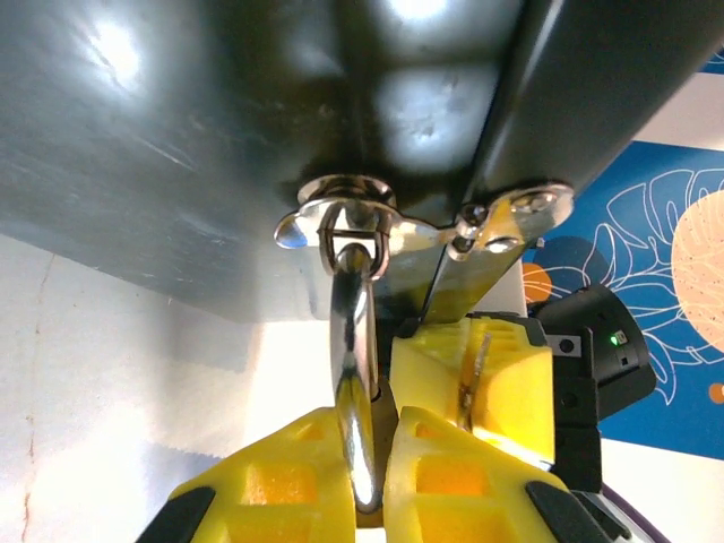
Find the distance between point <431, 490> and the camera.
72 millimetres
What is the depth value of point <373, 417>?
84 millimetres
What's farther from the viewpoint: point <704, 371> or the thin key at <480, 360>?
Point <704, 371>
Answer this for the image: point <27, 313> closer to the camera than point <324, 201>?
No
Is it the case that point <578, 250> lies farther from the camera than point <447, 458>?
Yes
